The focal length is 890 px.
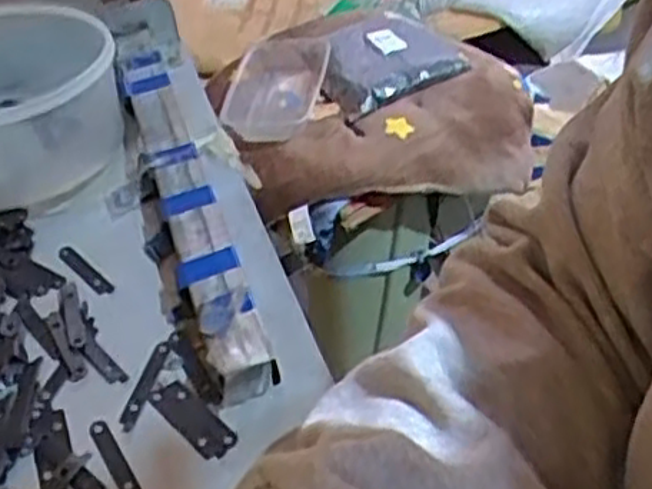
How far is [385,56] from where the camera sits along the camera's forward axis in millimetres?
1103

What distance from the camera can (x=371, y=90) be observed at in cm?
107.9

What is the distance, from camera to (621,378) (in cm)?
35.0

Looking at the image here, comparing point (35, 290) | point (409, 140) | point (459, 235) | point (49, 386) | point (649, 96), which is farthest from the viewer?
point (459, 235)

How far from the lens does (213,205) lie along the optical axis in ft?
1.64

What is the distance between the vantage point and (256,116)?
107.7 centimetres

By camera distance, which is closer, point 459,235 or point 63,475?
point 63,475

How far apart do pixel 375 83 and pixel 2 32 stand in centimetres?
55.0

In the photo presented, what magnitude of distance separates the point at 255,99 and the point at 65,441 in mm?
735

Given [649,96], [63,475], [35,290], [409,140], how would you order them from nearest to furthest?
[649,96] → [63,475] → [35,290] → [409,140]

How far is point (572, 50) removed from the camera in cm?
197.0

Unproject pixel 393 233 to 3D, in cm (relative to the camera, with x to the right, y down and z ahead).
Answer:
(8.2, -1.3, 107.0)

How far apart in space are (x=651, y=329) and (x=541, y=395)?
47mm

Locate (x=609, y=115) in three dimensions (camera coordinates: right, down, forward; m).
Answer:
(0.113, -0.052, 0.358)

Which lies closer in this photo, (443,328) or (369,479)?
(369,479)

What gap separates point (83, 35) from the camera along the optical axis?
2.182ft

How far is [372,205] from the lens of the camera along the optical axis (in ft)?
3.34

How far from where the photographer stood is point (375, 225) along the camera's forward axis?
3.454 ft

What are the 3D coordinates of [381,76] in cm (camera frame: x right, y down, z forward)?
(6.7, -20.5, 108.7)

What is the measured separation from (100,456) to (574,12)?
72.11 inches

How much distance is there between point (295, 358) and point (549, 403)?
0.457 ft

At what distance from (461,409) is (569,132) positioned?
15.4 centimetres

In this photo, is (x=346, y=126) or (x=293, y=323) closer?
(x=293, y=323)
